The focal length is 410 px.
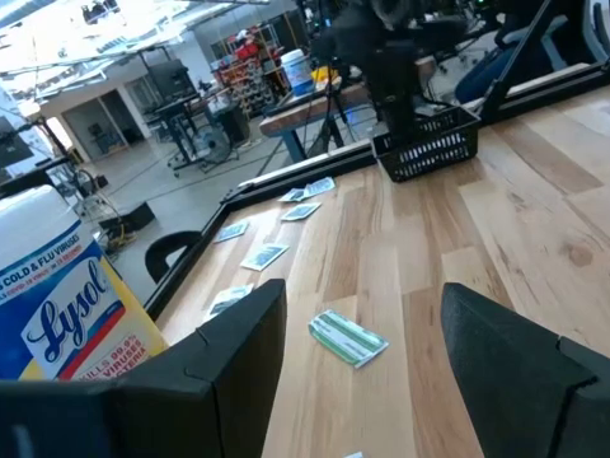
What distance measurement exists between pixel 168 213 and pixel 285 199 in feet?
10.49

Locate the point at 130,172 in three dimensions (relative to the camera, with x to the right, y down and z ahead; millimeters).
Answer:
(-2060, -670, 5036)

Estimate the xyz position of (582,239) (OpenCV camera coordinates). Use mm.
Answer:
(252, 10, 352)

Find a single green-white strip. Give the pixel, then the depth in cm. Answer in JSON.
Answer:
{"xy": [350, 333], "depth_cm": 36.7}

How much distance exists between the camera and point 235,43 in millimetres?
4909

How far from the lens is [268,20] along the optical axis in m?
4.87

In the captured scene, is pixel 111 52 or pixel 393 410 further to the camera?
pixel 111 52

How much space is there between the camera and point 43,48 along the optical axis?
183.46 inches

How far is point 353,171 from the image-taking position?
0.81 m

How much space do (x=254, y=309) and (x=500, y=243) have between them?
0.38 m

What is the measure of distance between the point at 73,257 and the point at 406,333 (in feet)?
0.92

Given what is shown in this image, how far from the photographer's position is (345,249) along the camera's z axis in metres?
0.51

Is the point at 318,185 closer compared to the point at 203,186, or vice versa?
the point at 318,185

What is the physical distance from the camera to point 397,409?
27.8 centimetres

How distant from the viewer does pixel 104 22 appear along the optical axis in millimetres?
4760

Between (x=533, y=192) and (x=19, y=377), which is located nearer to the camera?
(x=19, y=377)

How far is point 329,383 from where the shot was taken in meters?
0.33

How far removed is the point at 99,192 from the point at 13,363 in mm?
4510
